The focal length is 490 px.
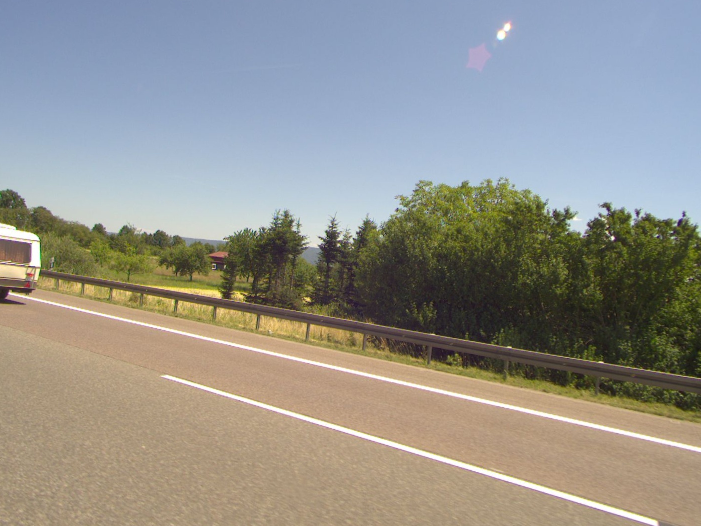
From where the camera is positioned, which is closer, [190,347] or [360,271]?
[190,347]

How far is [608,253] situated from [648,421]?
6378mm

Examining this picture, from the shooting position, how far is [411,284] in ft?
55.9

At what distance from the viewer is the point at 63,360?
23.3ft

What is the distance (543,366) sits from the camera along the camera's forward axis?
11.3 meters

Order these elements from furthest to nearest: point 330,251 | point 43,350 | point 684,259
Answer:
1. point 330,251
2. point 684,259
3. point 43,350

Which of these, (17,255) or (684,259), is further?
(684,259)

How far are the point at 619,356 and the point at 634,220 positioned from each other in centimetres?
446

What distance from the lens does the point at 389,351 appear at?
1540cm

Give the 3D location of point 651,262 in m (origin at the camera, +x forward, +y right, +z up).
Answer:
(14.04, 8.47, 0.00)

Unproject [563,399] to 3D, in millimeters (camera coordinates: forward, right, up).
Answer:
(10020, 4368, -2687)

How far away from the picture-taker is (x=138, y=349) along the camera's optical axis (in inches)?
358

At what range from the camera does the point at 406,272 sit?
17.2 m

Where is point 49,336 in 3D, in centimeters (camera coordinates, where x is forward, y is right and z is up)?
(924, -579, -135)

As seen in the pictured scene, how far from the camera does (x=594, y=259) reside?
16.4 metres

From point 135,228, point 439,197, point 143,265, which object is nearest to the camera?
point 439,197

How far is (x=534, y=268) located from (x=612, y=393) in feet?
13.2

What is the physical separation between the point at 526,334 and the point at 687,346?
4065mm

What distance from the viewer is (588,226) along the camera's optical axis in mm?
15523

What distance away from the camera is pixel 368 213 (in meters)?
47.1

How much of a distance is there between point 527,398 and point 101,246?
195 feet

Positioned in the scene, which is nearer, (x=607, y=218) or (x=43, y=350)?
(x=43, y=350)

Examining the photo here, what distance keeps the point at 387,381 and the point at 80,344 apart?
5719 millimetres
